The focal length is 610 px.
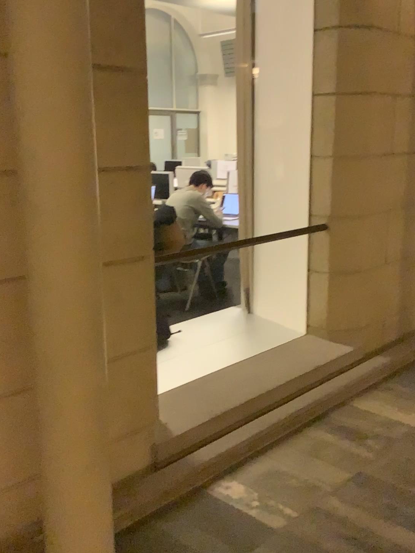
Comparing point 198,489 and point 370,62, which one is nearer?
point 198,489

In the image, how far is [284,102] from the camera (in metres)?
4.19

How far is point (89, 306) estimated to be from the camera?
70.5 inches

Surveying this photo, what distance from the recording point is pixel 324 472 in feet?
9.06

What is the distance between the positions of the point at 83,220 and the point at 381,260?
301cm

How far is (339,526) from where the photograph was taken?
237 centimetres

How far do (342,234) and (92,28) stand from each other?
2.28 metres

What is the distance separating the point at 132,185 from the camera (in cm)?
248

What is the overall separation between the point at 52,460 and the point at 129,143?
1280mm

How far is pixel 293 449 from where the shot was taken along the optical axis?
2.97 m

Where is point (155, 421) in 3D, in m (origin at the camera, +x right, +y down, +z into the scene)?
(-0.25, 0.69, 2.93)

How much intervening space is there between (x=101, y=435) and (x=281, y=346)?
2321mm

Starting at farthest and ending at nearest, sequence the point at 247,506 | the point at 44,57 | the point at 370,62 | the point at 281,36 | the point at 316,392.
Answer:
the point at 281,36, the point at 370,62, the point at 316,392, the point at 247,506, the point at 44,57

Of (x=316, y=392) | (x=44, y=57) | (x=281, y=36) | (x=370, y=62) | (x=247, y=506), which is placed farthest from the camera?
(x=281, y=36)

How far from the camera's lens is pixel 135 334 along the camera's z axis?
8.64ft

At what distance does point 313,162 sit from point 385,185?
58cm

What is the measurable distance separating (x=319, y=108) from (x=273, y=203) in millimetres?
799

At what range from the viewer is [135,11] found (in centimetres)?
238

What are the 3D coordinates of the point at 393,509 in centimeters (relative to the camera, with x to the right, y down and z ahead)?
(75, 94, 248)

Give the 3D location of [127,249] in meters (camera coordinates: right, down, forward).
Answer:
(-0.33, -0.11, 2.49)

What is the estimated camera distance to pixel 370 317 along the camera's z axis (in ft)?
14.0

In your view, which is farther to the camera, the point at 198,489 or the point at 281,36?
the point at 281,36
